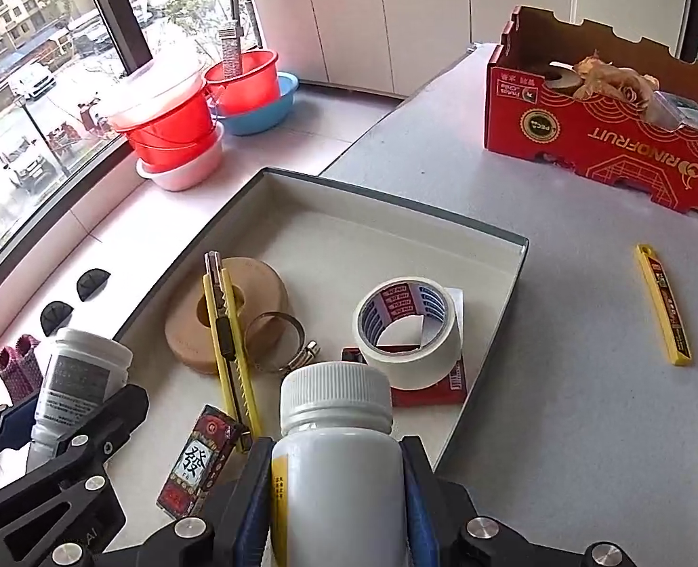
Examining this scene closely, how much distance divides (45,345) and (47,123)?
0.89 m

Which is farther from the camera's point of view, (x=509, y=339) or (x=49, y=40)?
(x=49, y=40)

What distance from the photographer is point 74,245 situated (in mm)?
1267

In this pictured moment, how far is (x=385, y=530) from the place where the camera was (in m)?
0.08

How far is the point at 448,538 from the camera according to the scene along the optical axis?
0.07 meters

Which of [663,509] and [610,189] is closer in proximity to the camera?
[663,509]

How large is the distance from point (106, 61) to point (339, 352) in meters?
1.54

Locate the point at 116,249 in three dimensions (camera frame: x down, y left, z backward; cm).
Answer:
(-13.1, 75.1, -120.8)

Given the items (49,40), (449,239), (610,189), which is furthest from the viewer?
(49,40)

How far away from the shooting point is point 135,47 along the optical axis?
117.2cm

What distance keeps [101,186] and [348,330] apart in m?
1.41

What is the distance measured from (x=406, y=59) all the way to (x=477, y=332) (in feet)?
4.14

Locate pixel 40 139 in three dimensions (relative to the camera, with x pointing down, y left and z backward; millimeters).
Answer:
(-561, 1075, -1129)

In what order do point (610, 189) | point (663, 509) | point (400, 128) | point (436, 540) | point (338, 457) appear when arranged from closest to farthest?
1. point (436, 540)
2. point (338, 457)
3. point (663, 509)
4. point (610, 189)
5. point (400, 128)

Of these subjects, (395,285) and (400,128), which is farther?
(400,128)

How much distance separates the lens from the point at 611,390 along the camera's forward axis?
0.21m

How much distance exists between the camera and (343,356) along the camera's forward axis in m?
0.23

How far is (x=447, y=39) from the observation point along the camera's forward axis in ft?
3.57

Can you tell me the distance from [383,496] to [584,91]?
1.285 ft

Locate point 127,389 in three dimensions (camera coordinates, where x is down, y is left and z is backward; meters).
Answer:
(0.042, 0.094, -0.155)

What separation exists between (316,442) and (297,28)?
1640 millimetres

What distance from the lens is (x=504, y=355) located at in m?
0.23

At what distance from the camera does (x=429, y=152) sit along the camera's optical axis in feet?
1.20
